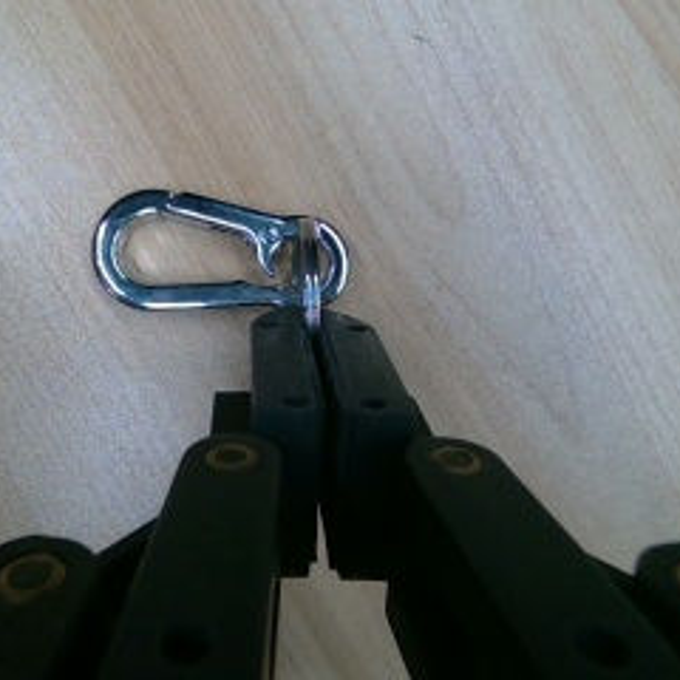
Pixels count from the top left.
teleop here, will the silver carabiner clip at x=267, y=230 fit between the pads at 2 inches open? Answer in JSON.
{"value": true}
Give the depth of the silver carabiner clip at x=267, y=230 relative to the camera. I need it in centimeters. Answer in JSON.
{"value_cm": 11.5}
